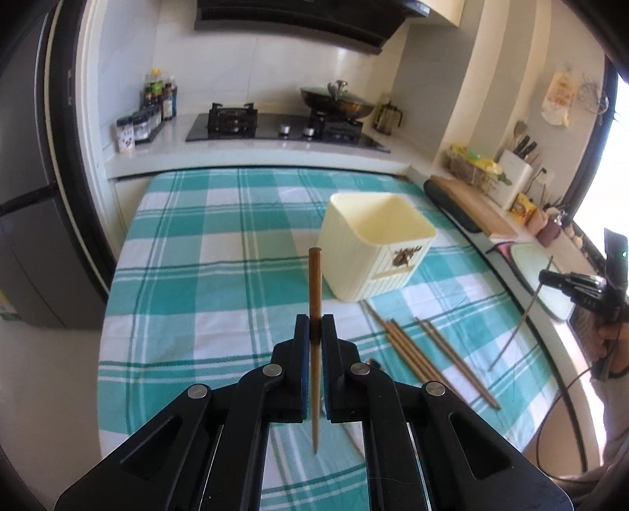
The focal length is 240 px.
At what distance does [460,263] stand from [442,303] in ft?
0.577

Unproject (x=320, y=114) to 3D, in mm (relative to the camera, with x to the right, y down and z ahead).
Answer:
(33, -605, 878)

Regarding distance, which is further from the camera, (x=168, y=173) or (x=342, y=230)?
(x=168, y=173)

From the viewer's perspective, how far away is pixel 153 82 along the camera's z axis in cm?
62.5

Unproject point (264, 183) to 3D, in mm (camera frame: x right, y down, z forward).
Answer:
(-125, -200, 607)

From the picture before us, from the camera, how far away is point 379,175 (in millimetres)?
808

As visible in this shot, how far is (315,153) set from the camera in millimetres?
696

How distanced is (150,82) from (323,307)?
1.080 m

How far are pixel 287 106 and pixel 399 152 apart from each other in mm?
608

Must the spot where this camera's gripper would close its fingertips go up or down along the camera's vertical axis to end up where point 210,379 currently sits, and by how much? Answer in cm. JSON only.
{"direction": "down", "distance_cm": 11.3}

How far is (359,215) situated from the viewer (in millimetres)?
425

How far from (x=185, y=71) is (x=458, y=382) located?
4.633 feet

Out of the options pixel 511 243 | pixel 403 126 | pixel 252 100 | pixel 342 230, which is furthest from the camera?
pixel 403 126

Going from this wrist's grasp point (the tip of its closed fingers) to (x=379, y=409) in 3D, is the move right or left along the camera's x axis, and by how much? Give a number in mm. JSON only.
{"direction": "right", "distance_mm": 17}

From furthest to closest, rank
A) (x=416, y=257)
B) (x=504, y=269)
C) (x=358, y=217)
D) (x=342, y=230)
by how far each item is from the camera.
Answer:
(x=504, y=269) > (x=358, y=217) > (x=416, y=257) > (x=342, y=230)

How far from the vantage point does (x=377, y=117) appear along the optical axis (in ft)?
3.820

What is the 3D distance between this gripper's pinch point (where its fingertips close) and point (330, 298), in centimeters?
26.2

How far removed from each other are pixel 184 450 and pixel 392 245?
0.314 m

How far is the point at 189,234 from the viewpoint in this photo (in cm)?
42.6

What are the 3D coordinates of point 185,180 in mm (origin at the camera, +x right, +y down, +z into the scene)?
(-337, -212, 558)

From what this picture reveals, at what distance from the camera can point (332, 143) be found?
788 millimetres

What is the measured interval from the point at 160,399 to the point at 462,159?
1204mm

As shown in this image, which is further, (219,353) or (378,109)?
(378,109)

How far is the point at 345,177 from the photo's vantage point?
0.725 metres

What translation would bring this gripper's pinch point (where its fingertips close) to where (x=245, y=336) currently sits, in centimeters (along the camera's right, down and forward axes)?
(-9.2, 6.9, 18.0)

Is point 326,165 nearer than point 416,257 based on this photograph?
No

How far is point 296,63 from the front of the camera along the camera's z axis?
0.892m
